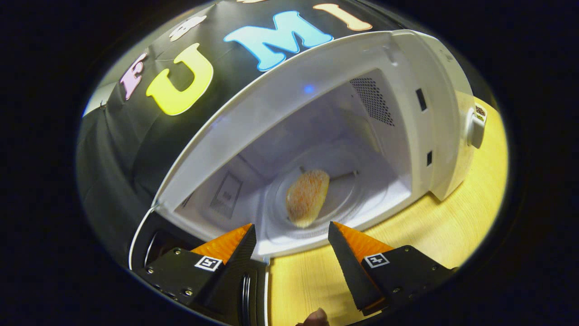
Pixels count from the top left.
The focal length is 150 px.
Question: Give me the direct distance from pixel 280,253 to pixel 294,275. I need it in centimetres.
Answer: Just about 6.4 cm.

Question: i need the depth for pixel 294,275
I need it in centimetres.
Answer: That's 19.8 cm.

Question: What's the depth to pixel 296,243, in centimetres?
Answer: About 23.2 cm from the camera.

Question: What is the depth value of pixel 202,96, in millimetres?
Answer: About 383 mm from the camera.

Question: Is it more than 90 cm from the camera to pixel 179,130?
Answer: no

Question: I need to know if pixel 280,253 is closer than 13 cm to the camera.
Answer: no

